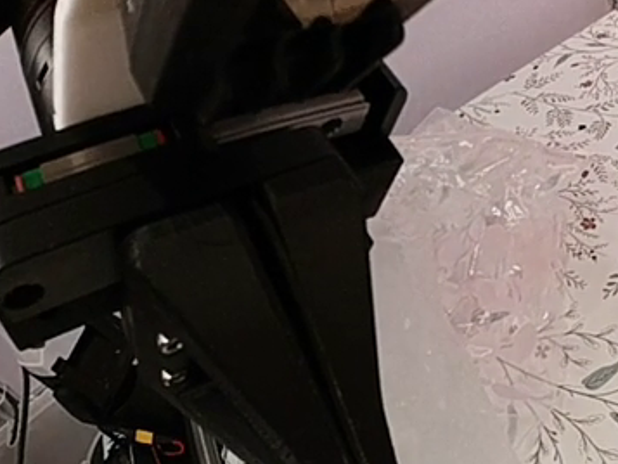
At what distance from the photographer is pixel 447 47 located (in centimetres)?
69.4

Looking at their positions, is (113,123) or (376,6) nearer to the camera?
(376,6)

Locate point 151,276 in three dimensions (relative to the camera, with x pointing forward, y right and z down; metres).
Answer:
(0.096, -0.026, 0.007)

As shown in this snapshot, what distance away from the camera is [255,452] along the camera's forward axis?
4.93 inches

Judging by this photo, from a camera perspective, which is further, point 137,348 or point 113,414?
point 113,414

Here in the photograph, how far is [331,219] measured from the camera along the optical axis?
110 millimetres

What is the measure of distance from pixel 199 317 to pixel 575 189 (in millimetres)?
469

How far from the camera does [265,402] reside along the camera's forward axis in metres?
0.098

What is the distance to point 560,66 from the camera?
2.075 feet

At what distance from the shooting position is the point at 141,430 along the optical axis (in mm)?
503

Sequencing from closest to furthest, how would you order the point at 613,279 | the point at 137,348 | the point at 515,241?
1. the point at 137,348
2. the point at 613,279
3. the point at 515,241

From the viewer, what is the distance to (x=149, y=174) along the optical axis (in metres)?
0.104

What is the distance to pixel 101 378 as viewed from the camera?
1.516 ft

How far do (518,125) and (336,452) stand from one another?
1.846 feet

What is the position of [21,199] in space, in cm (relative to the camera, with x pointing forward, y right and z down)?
(9.6, -5.1, -0.7)

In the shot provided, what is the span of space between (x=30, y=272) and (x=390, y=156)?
89 millimetres

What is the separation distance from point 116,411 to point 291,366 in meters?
0.438

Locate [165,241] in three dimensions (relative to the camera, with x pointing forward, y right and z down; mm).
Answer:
(98, -24, 1)

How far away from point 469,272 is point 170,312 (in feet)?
1.372

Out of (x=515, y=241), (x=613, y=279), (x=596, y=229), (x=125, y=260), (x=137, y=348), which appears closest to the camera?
(x=125, y=260)

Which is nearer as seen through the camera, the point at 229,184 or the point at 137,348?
the point at 229,184

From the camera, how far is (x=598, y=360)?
36.5 cm

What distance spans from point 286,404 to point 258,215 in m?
0.034
